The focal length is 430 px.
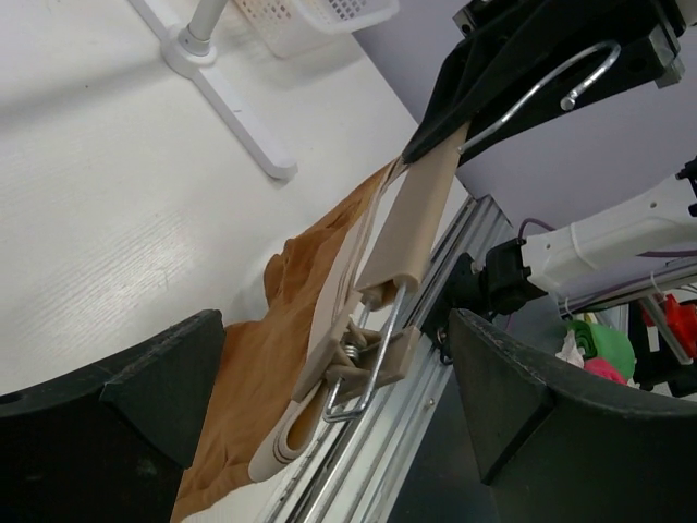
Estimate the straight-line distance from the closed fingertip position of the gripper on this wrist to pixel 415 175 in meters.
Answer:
0.097

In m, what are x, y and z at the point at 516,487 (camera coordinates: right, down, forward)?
(0.035, 0.047, 0.089)

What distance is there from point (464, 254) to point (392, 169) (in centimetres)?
51.6

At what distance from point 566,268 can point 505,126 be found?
1.166ft

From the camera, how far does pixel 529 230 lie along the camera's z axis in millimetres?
871

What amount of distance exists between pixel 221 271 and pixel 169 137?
0.510 feet

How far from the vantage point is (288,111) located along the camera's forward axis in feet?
1.912

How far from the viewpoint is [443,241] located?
0.734 meters

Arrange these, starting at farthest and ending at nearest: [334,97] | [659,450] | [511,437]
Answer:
[334,97], [511,437], [659,450]

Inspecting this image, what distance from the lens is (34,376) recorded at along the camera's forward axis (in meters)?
0.311

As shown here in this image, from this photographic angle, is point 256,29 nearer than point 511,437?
No

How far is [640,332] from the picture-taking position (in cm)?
139.9

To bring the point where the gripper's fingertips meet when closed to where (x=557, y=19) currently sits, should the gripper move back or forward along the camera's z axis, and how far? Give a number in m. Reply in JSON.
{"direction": "forward", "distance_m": 0.038}

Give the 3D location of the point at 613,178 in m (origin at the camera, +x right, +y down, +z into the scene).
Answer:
(0.459, -0.157, 0.739)

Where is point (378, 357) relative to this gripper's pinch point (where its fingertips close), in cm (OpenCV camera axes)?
(1.4, 1.2, -1.4)

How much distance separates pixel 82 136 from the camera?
0.393 meters

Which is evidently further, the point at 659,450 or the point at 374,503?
the point at 374,503

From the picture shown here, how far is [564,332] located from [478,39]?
78.7cm

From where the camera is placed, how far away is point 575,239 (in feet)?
1.654

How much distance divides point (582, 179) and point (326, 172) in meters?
0.485

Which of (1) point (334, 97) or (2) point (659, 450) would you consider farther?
(1) point (334, 97)

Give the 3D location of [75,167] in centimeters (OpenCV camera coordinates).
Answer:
(-24.8, -9.0, 38.0)

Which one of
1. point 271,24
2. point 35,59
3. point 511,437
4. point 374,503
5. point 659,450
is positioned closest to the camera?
point 659,450

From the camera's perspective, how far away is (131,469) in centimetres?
8.8

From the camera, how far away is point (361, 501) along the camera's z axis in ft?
1.476

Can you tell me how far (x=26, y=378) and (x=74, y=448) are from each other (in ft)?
1.012

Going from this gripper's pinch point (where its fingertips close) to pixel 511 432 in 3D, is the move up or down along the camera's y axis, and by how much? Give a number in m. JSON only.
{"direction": "down", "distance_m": 0.020}
